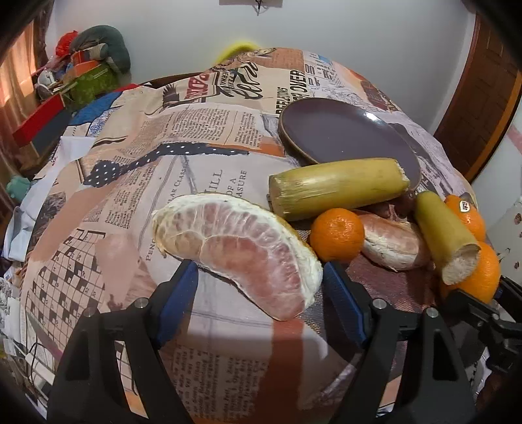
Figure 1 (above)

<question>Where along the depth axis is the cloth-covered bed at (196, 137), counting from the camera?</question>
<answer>roughly 19.6 centimetres</answer>
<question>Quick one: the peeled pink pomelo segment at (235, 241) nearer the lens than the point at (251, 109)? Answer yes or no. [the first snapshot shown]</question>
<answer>yes</answer>
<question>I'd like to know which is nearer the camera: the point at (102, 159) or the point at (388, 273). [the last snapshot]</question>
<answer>the point at (388, 273)</answer>
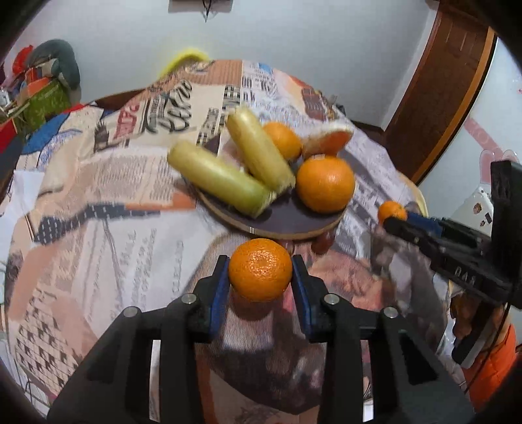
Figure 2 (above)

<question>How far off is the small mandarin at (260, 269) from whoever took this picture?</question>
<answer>roughly 10.1 centimetres</answer>
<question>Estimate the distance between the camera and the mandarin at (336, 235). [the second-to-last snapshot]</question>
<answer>roughly 11.5 centimetres</answer>
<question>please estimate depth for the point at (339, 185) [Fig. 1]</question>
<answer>roughly 12.7 centimetres</answer>
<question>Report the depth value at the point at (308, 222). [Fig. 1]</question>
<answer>roughly 14.6 centimetres</answer>
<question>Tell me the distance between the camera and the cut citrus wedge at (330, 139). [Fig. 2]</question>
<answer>roughly 19.3 centimetres</answer>
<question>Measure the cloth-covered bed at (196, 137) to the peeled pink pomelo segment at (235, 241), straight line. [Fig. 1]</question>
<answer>roughly 13.8 centimetres</answer>
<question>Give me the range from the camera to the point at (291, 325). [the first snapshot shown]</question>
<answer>roughly 9.8 centimetres</answer>
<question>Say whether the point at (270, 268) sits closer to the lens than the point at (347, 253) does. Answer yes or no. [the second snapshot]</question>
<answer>yes</answer>
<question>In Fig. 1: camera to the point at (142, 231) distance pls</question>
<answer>roughly 12.7 centimetres</answer>
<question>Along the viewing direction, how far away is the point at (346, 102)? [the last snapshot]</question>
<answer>roughly 166.6 centimetres</answer>
